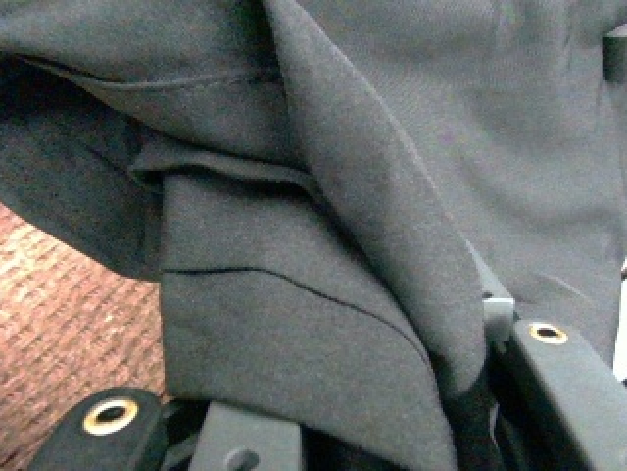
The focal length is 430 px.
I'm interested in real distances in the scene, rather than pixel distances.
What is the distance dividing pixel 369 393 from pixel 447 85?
0.09m

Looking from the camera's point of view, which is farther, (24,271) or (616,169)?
(24,271)

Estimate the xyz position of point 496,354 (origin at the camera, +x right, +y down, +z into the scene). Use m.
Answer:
(0.033, 0.022, 0.075)

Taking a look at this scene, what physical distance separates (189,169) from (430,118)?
68mm

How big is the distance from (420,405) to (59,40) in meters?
0.08

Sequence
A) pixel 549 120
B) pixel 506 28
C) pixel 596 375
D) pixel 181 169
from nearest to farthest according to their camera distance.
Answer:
1. pixel 596 375
2. pixel 181 169
3. pixel 506 28
4. pixel 549 120

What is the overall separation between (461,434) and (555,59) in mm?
126

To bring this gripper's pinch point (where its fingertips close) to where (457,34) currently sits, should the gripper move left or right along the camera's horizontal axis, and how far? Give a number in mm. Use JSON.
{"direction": "right", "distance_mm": 20}

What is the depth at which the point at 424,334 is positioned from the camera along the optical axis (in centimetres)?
6.7

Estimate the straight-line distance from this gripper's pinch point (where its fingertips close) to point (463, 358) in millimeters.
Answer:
47

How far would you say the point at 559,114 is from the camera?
14.4 centimetres

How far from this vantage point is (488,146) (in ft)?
0.43

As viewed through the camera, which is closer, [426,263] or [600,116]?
[426,263]

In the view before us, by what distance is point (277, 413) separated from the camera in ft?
0.20

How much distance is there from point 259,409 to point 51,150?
0.07 meters

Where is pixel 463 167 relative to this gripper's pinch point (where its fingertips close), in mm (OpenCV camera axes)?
(26, -28, 11)

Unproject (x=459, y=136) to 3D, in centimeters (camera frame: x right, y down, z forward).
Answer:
(4.3, -2.9, 12.2)

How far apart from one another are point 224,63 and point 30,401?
308 millimetres

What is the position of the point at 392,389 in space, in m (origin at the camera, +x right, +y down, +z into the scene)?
(0.012, 0.022, 0.061)

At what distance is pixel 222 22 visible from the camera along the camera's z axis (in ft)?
0.24

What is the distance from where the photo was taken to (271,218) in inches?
2.89

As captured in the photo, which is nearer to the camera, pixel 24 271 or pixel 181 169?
pixel 181 169

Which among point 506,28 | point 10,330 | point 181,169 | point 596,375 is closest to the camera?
point 596,375

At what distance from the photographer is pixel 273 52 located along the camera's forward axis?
0.240 ft

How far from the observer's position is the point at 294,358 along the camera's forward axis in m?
0.06

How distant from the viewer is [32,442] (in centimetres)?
28.1

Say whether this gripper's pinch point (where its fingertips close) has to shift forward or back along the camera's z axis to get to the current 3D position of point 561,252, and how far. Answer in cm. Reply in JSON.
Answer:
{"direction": "forward", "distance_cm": 3.9}
